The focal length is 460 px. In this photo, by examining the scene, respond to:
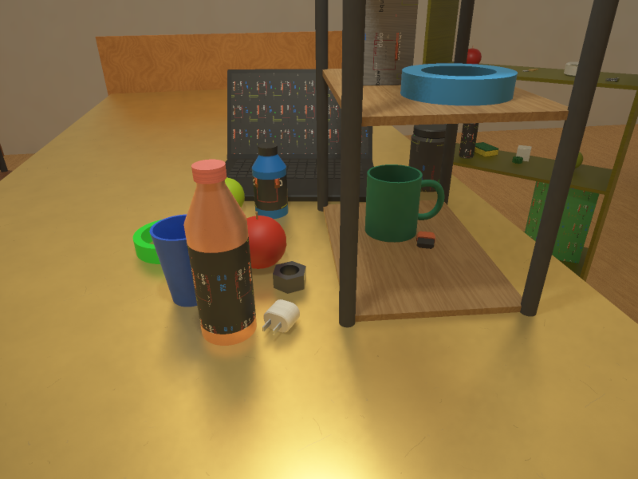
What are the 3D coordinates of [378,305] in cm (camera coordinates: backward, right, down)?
(-51.8, 6.8, 7.5)

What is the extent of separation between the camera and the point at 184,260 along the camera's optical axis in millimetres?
496

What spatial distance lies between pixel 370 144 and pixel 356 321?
21.95 inches

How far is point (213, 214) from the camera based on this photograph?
1.350 feet

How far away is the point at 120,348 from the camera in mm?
471

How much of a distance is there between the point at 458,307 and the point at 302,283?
184 millimetres

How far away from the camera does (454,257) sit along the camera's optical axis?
61.1cm

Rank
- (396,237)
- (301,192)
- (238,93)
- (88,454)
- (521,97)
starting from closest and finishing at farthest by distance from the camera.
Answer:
(88,454), (521,97), (396,237), (301,192), (238,93)

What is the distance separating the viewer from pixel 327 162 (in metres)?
0.730

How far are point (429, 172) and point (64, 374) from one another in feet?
2.065

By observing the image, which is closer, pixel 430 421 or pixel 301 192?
pixel 430 421

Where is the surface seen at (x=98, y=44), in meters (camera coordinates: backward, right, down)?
(-1.658, -0.802, -0.709)

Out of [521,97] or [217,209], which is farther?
[521,97]

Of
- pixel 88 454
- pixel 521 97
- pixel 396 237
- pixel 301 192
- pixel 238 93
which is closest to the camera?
pixel 88 454

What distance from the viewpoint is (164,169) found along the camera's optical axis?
0.962 metres

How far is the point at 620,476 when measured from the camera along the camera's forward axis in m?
0.341

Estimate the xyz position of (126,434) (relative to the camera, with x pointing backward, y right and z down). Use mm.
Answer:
(-378, -160, 162)

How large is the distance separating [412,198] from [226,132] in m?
0.739

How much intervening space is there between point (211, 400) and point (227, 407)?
0.018 metres

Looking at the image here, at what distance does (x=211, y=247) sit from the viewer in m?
0.418

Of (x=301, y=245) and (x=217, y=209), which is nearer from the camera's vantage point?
(x=217, y=209)

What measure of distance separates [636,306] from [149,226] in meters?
1.987

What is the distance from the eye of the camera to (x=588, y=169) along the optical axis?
1.529 meters
